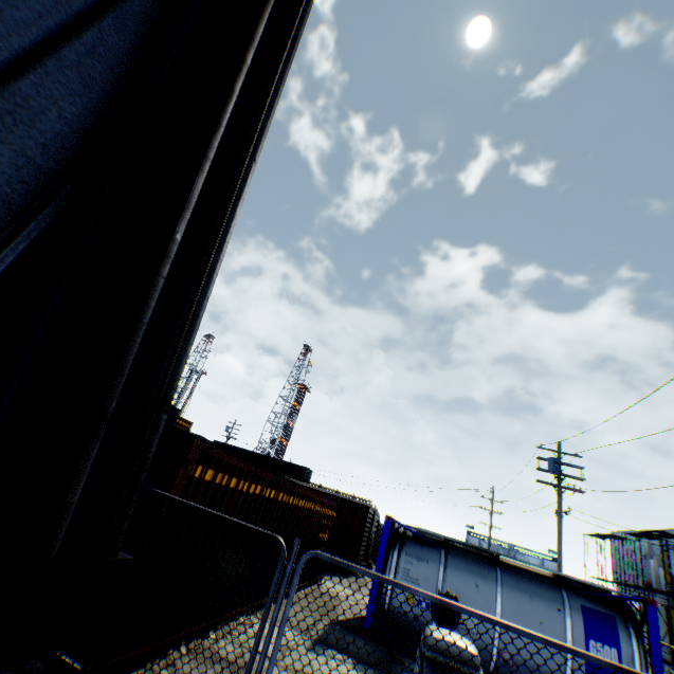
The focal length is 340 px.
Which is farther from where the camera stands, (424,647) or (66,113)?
(424,647)

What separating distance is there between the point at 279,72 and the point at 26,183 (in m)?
1.98

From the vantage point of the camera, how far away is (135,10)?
1.88m

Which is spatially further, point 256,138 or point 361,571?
point 361,571

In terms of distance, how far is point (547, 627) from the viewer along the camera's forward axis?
8659 mm

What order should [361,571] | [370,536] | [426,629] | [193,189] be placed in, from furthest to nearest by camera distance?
[370,536] > [426,629] > [361,571] > [193,189]

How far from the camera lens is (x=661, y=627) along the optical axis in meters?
30.0

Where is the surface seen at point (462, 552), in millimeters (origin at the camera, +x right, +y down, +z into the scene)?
(3747, 6432, 10094)

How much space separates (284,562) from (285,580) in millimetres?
167

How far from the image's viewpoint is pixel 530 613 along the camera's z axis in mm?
8869

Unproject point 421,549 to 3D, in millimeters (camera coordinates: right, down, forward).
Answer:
(2532, 6377, 10154)

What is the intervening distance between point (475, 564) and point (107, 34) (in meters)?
12.6

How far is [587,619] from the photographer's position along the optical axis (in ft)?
28.4

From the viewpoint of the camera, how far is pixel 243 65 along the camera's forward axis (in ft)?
8.52

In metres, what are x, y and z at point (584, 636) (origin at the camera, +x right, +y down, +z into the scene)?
(6.18, 7.48, 8.47)

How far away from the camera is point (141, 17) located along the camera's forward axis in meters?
1.92

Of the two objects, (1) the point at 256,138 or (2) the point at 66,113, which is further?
(1) the point at 256,138

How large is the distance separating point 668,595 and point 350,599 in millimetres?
33295

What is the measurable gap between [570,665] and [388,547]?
488cm

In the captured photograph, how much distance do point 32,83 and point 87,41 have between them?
0.40 metres

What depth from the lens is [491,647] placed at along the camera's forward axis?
28.7ft

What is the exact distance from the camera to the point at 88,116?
5.70 ft

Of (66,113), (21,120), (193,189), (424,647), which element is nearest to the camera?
(21,120)
